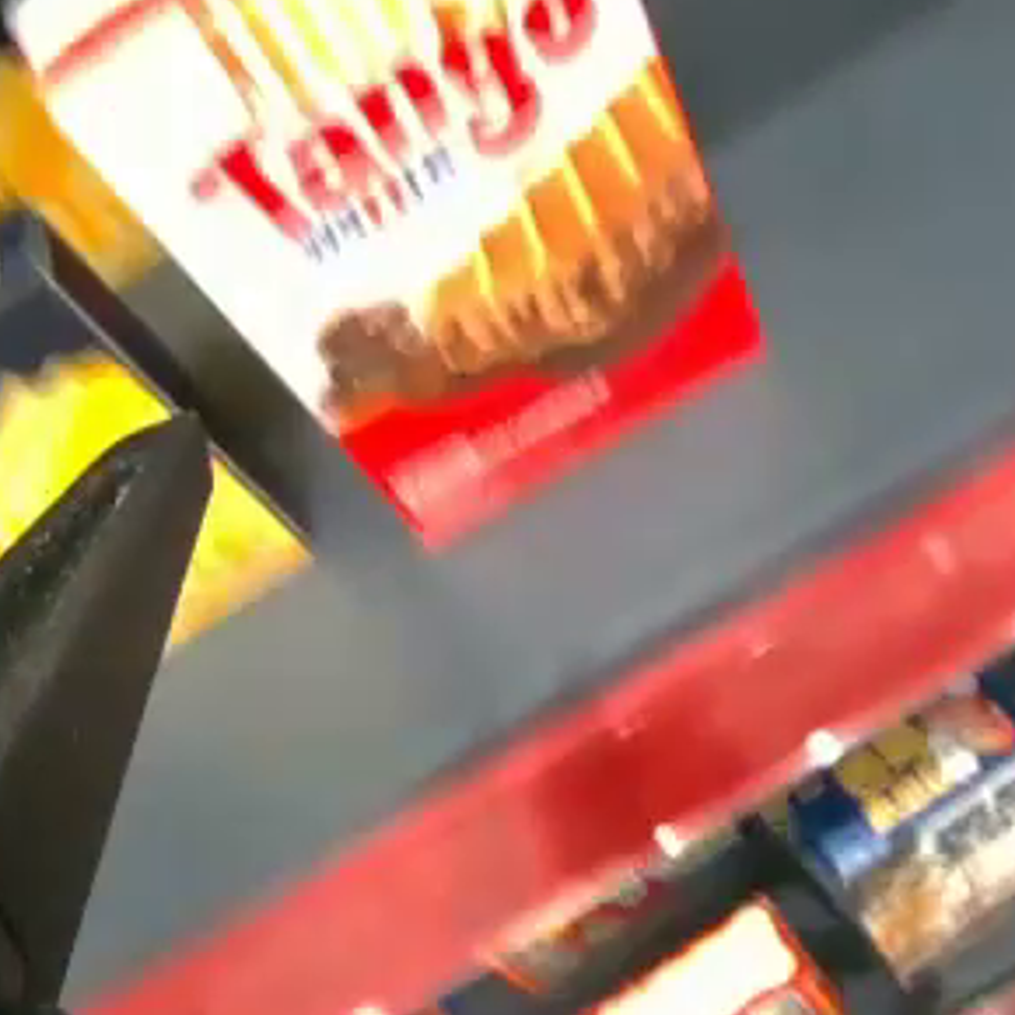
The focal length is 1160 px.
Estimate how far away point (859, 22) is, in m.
0.337
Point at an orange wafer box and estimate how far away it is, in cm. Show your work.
Position in the image: (358, 85)
Edge pixels: (191, 275), (640, 2)
Size in pixels = sqrt((640 - 191)^2 + (275 - 2)^2) = 525 px
Physical size ≈ 9.3 cm
Distance from the camera = focal length * physical size / size in pixels = 1160 * 9.3 / 525 = 20.5 cm
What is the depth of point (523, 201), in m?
0.220
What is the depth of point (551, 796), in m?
0.247
